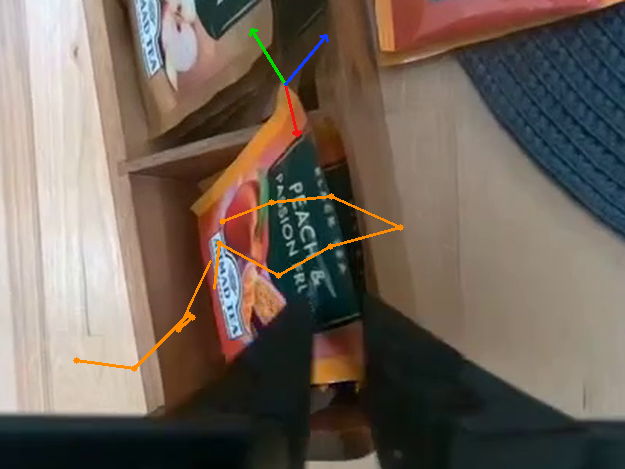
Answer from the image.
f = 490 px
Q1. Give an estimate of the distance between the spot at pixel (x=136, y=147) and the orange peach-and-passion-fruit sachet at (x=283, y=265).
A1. 0.066 meters

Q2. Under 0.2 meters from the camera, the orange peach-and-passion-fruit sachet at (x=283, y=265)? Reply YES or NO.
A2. YES

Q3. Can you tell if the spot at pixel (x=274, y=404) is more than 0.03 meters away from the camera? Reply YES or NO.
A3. YES

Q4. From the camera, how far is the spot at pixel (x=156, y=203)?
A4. 0.146 meters

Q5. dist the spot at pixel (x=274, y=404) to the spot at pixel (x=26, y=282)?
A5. 0.211 meters

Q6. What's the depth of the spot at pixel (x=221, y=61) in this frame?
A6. 0.117 meters

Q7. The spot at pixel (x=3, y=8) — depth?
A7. 0.229 meters

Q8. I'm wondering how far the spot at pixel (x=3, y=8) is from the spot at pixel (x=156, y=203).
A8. 0.164 meters

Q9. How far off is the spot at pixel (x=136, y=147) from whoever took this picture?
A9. 0.145 meters

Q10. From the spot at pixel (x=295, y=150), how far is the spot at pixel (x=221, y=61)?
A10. 0.030 meters

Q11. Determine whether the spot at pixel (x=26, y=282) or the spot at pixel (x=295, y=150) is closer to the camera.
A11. the spot at pixel (x=295, y=150)

